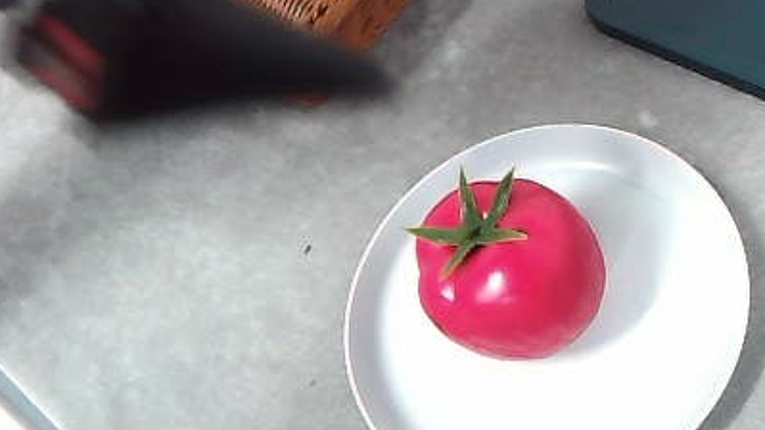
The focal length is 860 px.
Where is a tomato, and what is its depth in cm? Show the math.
Position in the image: (509, 254)
Edge pixels: (437, 205), (580, 333)
Span in the image = √((580 - 437)² + (333 - 205)²) = 192 px
Actual span ≈ 8.2 cm
Depth = focal length · actual span / span in the image = 860 · 8.2 / 192 = 36.7 cm
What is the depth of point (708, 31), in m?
0.435
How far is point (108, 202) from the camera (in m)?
0.522
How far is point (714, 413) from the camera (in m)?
0.360
